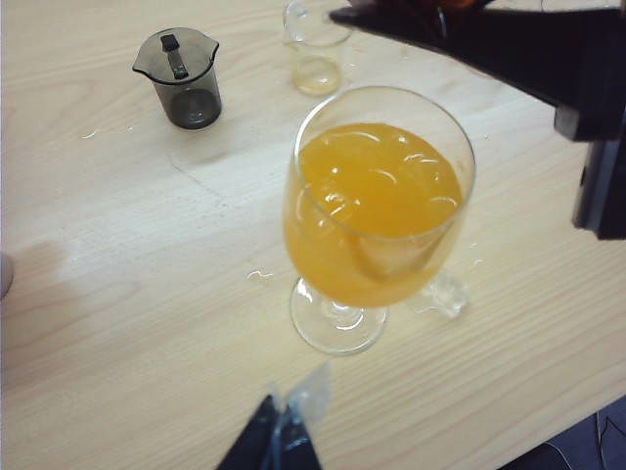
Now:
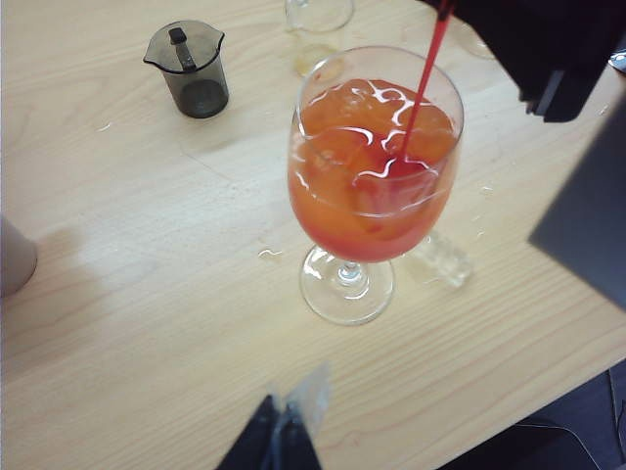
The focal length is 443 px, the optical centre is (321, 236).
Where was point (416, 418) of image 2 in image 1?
[406, 456]
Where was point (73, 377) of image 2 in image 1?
[48, 403]
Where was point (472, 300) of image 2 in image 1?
[468, 331]
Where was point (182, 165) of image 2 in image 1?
[170, 179]
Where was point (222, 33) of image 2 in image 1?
[217, 43]
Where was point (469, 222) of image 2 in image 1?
[466, 249]
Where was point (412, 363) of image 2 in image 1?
[404, 398]
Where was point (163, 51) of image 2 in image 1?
[154, 58]
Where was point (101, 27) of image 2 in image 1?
[90, 28]
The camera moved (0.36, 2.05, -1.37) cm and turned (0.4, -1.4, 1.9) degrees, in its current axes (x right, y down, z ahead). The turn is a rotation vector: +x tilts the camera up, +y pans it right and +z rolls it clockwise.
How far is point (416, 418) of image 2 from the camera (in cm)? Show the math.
In image 1: (406, 456)
Lens distortion: small
With the camera's turn undone = (406, 456) rotated by (-0.4, 1.4, -1.9) degrees = (425, 458)
Shift in y = 458 - 418 = 40 px
Pixels from centre = 458 - 236 = 222 px
Depth = (focal length × move down - pixels from centre × move ahead) / shift = (443 × 2.05 - 222 × (-1.37)) / 40 = (908.15 - (-304.14)) / 40 = 1212.29 / 40 = 30.3 cm
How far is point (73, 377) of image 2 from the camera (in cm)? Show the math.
In image 1: (48, 403)
Lens distortion: small
With the camera's turn undone = (48, 403) rotated by (-0.4, 1.4, -1.9) degrees = (68, 413)
Shift in y = 413 - 377 = 36 px
Pixels from centre = 413 - 236 = 177 px
Depth = (focal length × move down - pixels from centre × move ahead) / shift = (443 × 2.05 - 177 × (-1.37)) / 36 = (908.15 - (-242.49)) / 36 = 1150.64 / 36 = 32.0 cm
